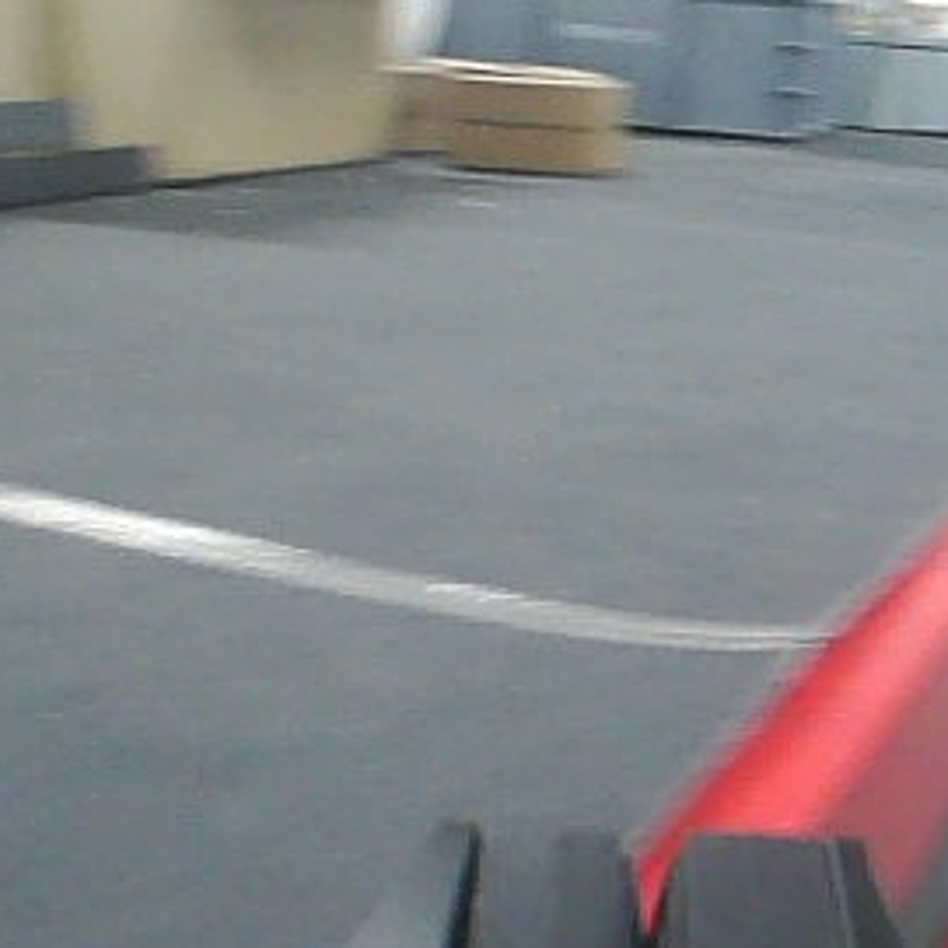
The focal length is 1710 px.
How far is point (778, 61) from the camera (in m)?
2.456
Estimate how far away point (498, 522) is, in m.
0.677
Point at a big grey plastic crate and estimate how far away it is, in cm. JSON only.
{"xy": [715, 54], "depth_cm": 245.6}
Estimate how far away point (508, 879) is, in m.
0.114
